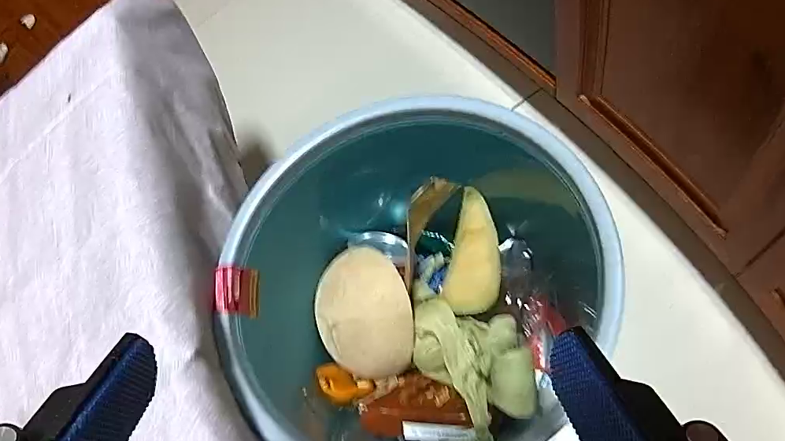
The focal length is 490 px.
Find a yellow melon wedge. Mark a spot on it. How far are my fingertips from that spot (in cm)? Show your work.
Where the fingertips would meet: at (357, 334), depth ≈ 12.9 cm
Yellow melon wedge: at (471, 257), depth ≈ 35.7 cm
Ahead = object depth - fingertip depth = 35.7 - 12.9 = 22.8 cm
Right of the fingertips ≈ 8.8 cm
Down from the fingertips ≈ 0.6 cm
Distance = sqrt(ahead^2 + right^2 + down^2) = sqrt(22.8^2 + 8.8^2 + 0.6^2) = 24.4 cm
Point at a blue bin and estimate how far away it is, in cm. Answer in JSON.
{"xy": [597, 229], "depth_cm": 23.5}
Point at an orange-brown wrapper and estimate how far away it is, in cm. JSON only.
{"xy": [411, 405], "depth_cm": 32.5}
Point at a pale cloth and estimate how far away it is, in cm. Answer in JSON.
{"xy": [61, 244], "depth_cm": 28.2}
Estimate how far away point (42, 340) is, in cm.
25.1
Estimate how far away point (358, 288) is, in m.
0.34
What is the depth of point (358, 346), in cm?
33.2
